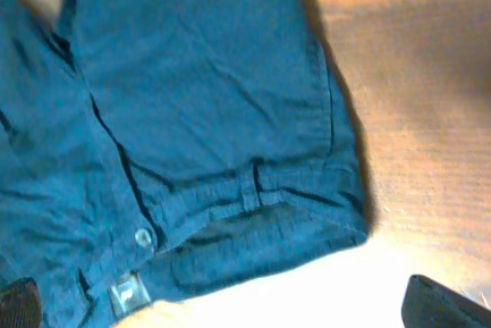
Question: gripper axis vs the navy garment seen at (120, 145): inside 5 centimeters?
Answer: Nope.

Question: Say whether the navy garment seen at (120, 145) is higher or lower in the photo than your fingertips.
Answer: Higher.

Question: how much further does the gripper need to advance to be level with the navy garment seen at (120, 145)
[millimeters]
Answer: 264 millimeters.

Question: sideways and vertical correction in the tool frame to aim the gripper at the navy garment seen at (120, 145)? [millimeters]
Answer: Left by 97 millimeters, down by 55 millimeters.

